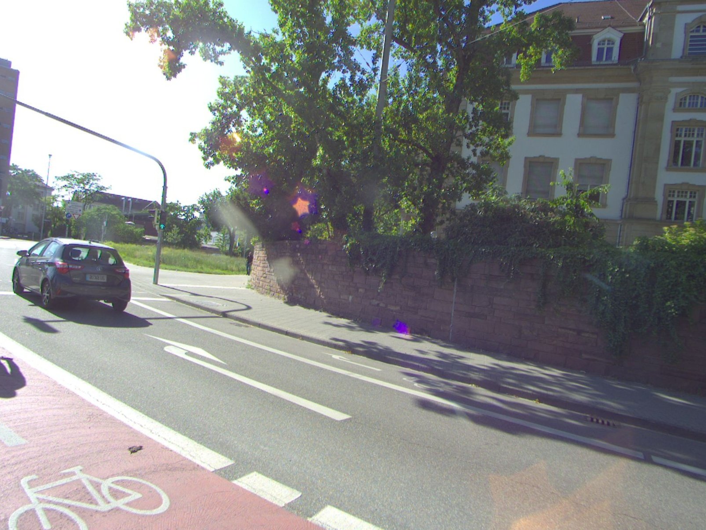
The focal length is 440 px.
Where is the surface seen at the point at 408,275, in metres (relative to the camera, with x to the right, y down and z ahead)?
(1.55, 0.30, 12.33)

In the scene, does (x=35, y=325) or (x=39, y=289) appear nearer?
(x=35, y=325)

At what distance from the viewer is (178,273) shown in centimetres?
2717

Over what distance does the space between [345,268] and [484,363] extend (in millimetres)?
6217

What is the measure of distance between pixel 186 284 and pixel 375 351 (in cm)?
1427

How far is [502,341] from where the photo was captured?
413 inches

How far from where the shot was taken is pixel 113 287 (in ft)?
31.3

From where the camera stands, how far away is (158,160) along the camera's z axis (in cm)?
1833

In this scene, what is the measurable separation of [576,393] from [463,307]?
3839 mm

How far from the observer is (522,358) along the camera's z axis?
10.1 meters

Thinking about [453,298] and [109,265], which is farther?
[453,298]

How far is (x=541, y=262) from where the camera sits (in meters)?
10.1

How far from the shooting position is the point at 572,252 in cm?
968

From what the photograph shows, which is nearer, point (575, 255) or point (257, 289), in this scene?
point (575, 255)

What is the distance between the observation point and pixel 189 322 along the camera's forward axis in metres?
10.1

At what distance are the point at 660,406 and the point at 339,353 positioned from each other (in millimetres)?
5582

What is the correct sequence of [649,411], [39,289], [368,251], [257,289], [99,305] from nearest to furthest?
1. [649,411]
2. [39,289]
3. [99,305]
4. [368,251]
5. [257,289]

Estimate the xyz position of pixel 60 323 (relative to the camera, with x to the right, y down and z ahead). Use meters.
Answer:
(-5.35, 1.04, 7.70)

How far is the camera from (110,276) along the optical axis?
9.32m

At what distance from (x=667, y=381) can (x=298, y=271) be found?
1164 cm

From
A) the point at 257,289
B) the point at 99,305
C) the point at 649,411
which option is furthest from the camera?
the point at 257,289

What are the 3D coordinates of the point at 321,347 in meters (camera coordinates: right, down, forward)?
(-0.68, 1.73, 9.42)

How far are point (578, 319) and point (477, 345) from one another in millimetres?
2318
